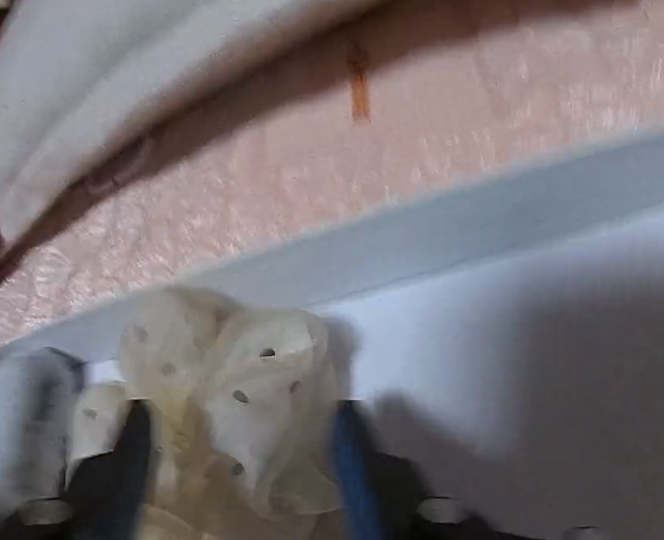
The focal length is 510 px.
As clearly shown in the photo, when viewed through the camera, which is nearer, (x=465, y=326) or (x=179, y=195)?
(x=465, y=326)

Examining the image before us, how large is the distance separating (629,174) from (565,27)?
0.09 m

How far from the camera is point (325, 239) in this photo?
0.15 meters

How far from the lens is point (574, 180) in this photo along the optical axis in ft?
0.41

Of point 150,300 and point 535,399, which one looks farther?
point 150,300

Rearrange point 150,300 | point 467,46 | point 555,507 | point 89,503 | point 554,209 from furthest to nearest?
1. point 467,46
2. point 150,300
3. point 554,209
4. point 555,507
5. point 89,503

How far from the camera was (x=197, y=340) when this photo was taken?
0.15 metres

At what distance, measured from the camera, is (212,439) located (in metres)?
0.13

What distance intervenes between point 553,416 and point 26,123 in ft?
0.85

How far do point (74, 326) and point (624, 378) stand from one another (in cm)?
19.6

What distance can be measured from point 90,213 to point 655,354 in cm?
28.2

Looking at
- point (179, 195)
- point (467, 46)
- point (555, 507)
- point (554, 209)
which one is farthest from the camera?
point (179, 195)

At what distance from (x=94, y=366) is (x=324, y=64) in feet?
0.58

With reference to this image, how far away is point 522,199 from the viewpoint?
13.3 cm

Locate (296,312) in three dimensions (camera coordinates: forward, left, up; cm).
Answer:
(15.1, 1.0, -1.3)

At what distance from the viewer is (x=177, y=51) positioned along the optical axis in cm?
18.2

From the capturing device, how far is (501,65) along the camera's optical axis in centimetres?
18.3

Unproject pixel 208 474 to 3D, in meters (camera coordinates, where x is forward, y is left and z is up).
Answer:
(0.125, 0.032, -0.055)

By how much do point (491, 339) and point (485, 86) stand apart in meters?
0.10

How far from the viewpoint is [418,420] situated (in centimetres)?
14.1

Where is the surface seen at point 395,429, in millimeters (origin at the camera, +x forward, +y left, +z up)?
(143, -19, -46)

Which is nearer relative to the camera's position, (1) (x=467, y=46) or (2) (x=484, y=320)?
(2) (x=484, y=320)

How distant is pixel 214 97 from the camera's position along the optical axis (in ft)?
0.85
